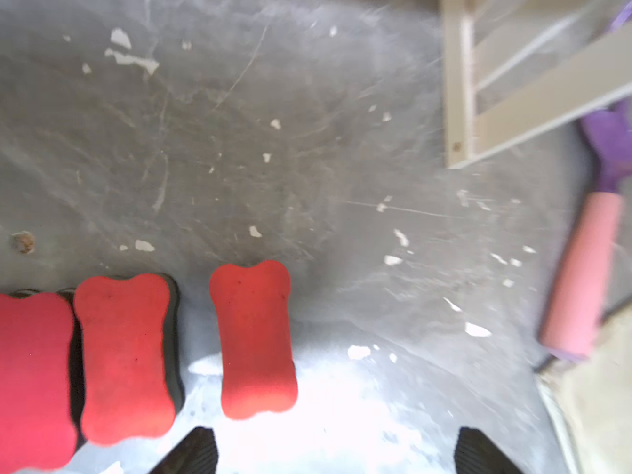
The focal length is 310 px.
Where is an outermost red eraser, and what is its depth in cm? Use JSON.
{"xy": [248, 293], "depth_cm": 15.2}
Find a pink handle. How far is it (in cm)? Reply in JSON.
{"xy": [580, 286], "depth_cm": 19.8}
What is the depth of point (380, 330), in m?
0.188
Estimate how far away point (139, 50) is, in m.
0.158
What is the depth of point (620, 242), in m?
0.225
